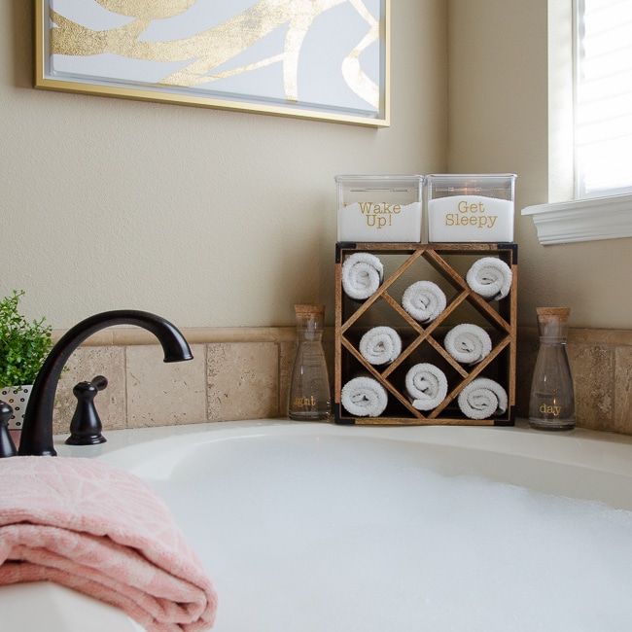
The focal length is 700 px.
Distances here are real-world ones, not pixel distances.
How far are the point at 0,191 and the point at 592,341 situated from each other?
1.32 metres

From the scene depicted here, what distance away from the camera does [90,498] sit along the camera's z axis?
2.15 feet

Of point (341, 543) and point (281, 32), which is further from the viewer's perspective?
point (281, 32)

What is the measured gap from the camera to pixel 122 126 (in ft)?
5.28

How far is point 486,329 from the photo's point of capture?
1.87m

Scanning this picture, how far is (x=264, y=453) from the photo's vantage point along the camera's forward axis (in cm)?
150

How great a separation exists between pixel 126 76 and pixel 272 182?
1.38ft

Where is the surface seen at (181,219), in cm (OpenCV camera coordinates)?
(-32, -23, 167)

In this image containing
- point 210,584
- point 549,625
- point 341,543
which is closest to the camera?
point 210,584

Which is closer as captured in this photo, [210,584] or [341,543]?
[210,584]

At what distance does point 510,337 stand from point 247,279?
0.65 meters

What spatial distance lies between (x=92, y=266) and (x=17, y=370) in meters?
0.34

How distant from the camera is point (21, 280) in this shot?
4.96 feet

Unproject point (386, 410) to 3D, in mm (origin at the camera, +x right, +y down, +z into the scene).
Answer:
(171, 230, 1696)

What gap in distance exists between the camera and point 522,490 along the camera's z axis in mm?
1329

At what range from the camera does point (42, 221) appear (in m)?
1.53

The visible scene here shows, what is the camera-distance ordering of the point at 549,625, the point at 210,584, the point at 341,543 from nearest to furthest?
the point at 210,584 → the point at 549,625 → the point at 341,543

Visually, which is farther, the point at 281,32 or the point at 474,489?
the point at 281,32

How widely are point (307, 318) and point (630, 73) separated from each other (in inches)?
35.8

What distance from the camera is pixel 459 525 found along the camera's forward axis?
1.24 metres

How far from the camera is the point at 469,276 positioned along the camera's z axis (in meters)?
1.60

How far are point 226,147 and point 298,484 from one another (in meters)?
0.84

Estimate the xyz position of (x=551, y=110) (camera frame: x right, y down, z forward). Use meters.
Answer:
(0.57, -0.49, 1.68)
